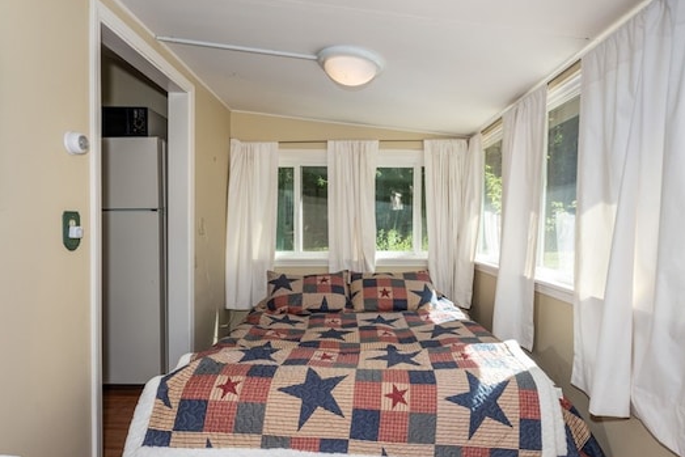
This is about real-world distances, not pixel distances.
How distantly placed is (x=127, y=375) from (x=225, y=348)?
1.60 meters

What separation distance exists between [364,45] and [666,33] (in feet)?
4.17

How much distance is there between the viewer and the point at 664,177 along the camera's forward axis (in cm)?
117

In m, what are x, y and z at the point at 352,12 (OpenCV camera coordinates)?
(0.05, -0.94, 1.74)

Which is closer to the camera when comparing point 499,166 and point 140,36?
point 140,36

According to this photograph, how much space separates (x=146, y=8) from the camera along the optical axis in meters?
1.98

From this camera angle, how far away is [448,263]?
3.48 meters

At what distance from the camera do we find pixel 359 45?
6.74 feet

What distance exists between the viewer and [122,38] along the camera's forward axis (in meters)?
1.99

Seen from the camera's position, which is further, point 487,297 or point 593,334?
point 487,297

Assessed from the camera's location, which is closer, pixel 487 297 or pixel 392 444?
pixel 392 444

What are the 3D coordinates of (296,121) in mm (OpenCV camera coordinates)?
(-412, -992, 3695)

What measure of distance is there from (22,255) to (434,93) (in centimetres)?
233

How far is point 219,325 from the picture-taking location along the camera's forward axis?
3.36 meters

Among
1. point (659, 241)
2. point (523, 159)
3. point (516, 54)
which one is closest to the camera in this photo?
point (659, 241)

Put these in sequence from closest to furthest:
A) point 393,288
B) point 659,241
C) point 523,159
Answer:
point 659,241 < point 523,159 < point 393,288

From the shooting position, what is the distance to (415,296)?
2.87 m

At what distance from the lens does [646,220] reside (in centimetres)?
130

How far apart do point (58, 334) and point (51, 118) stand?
2.67ft

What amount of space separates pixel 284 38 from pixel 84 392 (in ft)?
6.23

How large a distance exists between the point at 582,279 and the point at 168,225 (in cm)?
256

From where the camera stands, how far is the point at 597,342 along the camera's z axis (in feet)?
4.65

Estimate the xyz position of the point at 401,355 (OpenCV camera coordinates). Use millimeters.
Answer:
(271, 577, 1715)
